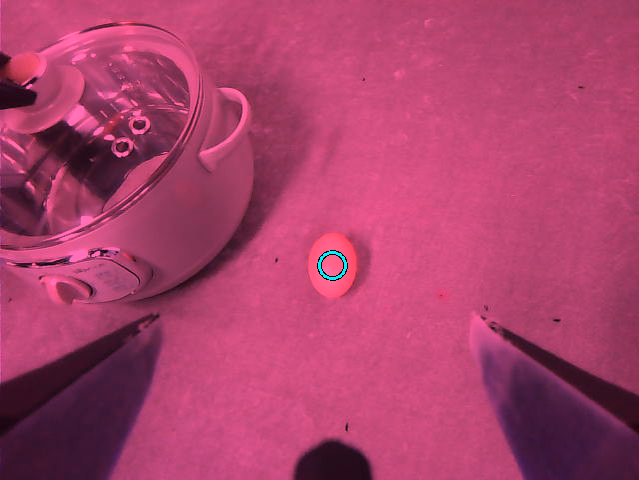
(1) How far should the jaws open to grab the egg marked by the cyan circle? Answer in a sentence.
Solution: It measures about 4.3 centimeters.
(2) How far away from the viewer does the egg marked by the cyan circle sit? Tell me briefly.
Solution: Maybe 37.9 centimeters.
